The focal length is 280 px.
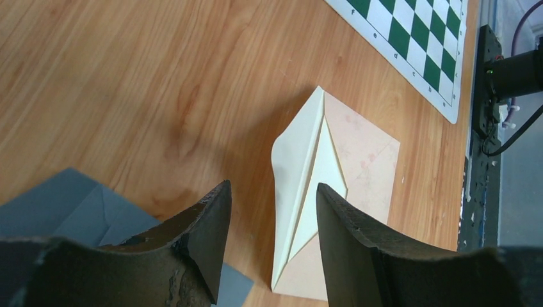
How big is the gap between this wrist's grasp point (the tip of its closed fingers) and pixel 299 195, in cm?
6.4

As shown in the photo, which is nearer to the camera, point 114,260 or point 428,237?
point 114,260

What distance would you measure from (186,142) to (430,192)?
0.940ft

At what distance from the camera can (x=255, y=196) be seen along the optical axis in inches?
7.42

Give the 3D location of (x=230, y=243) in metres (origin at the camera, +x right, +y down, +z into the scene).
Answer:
(-0.029, 0.055, 0.176)

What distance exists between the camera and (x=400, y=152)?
293mm

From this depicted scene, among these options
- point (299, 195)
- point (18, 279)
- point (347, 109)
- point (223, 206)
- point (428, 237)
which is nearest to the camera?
point (18, 279)

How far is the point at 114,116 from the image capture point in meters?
0.145

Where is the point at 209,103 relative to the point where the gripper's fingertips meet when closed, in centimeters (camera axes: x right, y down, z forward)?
(-4.1, -5.1, 2.6)

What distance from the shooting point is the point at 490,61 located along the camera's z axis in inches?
17.28

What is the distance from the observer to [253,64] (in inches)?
7.75

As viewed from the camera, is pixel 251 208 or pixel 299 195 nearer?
pixel 251 208

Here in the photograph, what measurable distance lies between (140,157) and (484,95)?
0.488 metres

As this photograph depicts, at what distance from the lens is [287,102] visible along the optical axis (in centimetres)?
21.2

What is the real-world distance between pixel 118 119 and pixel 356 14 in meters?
0.238

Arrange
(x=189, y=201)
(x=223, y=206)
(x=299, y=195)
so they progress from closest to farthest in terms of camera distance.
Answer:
1. (x=223, y=206)
2. (x=189, y=201)
3. (x=299, y=195)

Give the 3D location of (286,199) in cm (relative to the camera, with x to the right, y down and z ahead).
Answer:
(0.7, 3.2, 20.3)

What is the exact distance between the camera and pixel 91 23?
14.2 centimetres

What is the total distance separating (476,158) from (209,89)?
41.1 centimetres

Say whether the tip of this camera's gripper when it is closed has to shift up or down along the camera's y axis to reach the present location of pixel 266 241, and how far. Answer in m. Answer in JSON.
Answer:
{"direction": "down", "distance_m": 0.041}

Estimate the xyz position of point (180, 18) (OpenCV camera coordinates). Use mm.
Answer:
(-59, -85, 170)

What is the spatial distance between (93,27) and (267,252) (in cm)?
16.7

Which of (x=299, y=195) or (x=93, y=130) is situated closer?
(x=93, y=130)

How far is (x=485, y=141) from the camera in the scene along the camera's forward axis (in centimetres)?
41.8

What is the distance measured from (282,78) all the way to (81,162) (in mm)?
141

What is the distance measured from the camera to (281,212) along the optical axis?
19.9cm

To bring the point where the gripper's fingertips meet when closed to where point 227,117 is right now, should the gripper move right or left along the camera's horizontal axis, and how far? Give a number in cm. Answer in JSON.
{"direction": "left", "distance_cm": 3.1}
